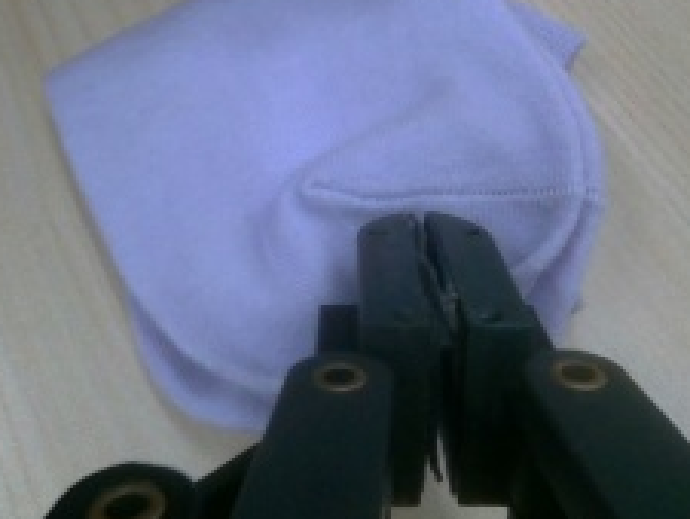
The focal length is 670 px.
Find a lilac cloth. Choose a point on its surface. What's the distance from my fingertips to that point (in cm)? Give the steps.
Where the fingertips would meet: at (408, 261), depth ≈ 11.2 cm
Lilac cloth: at (346, 93), depth ≈ 11.0 cm
Ahead = object depth - fingertip depth = 11.0 - 11.2 = -0.2 cm
Right of the fingertips ≈ -1.0 cm
Down from the fingertips ≈ -2.8 cm
Straight-line distance = √(ahead² + right² + down²) = √((-0.2)² + (-1.0)² + (-2.8)²) = 3.0 cm
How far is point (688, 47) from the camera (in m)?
0.138
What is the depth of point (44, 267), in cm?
13.1
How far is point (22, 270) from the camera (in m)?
0.132
